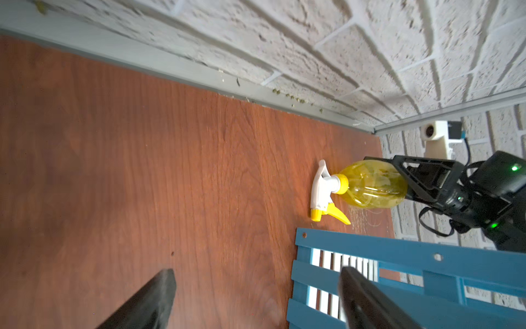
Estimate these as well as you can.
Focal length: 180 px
<question>Forward distance along the gripper's pointing direction, fingertips to the yellow bottle at (369, 184) (mm)?</question>
<answer>212</answer>
<question>Would you need to slide right to line up with the yellow bottle at (369, 184)? (yes/no)</question>
<answer>yes</answer>
